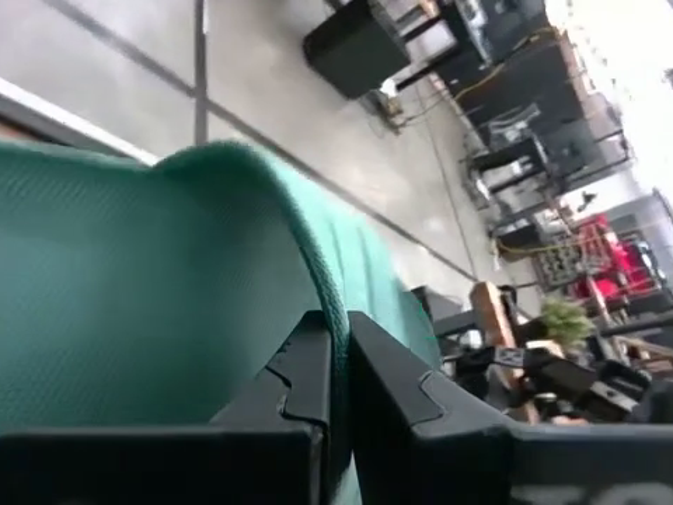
Input: between the spot at pixel (450, 46) and the spot at pixel (530, 324) which is further from camera
Output: the spot at pixel (450, 46)
Input: From the camera's point of view, is the spot at pixel (543, 334) or the spot at pixel (38, 114) farther away?
Output: the spot at pixel (543, 334)
Input: Please tell me the depth of the spot at pixel (523, 319) as seen from the camera. A rough figure will do.
Output: 169 centimeters
Input: So how far is the spot at pixel (38, 114) from the spot at pixel (403, 83)? A rough figure will do.
Output: 434 centimeters
Input: Checking: how far is the spot at pixel (69, 110) from my camera right now? A rough figure will do.
Output: 146 centimeters
